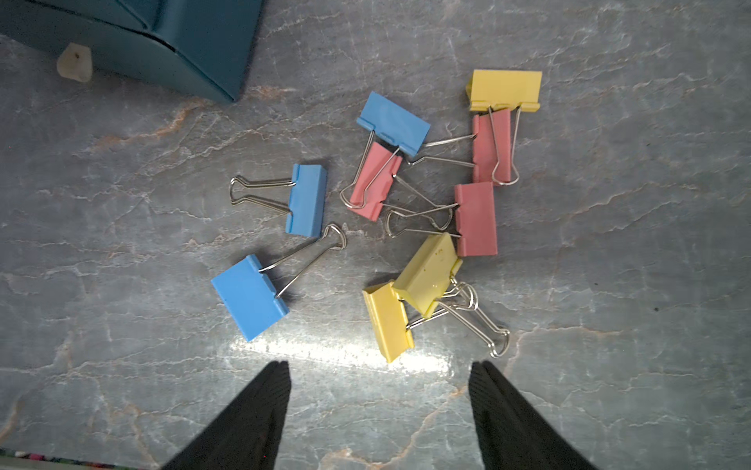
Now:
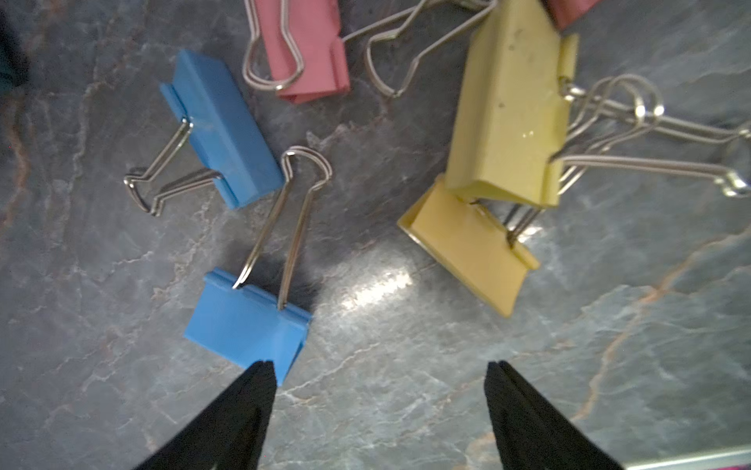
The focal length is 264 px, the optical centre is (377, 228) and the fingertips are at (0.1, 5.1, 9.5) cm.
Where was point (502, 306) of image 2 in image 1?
[389, 362]
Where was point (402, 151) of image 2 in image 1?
[381, 258]
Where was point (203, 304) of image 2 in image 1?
[235, 269]
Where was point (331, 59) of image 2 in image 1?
[374, 207]
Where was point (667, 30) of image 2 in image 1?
[492, 278]
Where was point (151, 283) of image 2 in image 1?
[192, 235]
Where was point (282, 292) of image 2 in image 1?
[282, 289]
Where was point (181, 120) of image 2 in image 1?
[292, 179]
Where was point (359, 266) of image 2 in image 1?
[328, 300]
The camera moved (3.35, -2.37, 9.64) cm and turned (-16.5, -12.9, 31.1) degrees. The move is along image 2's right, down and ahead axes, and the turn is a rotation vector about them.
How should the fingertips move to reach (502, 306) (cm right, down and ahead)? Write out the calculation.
In image 1: (389, 362)
Lens distortion: small, but non-square pixels can throw off triangulation
Depth ≈ 9.8 cm
Right of the camera ≈ 4.7 cm
Down from the camera ≈ 2.7 cm
Offset = (right, down, depth) − fingertips = (4.7, 2.7, 9.8) − (0.1, 5.1, 9.5) = (4.6, -2.4, 0.3) cm
Between the fingers? no
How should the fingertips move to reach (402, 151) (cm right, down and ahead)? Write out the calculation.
In image 1: (381, 258)
Lens distortion: small
Without the rotation = (381, 258) rotated by (16.5, 12.9, -31.1) degrees = (434, 161)
Shift in x = 434 − 402 = 32 px
Pixels from centre = 434 − 377 = 57 px
Depth = (focal length × move right − pixels from centre × move ahead) / shift = (264 × 3.35 − 57 × 9.64) / 32 = (884.4 − 549.48) / 32 = 334.92 / 32 = 10.5 cm
Right of the camera ≈ 1.0 cm
Down from the camera ≈ -2.9 cm
Offset = (right, down, depth) − fingertips = (1.0, -2.9, 10.5) − (0.1, 5.1, 9.5) = (0.9, -8.0, 1.0) cm
Between the fingers? no
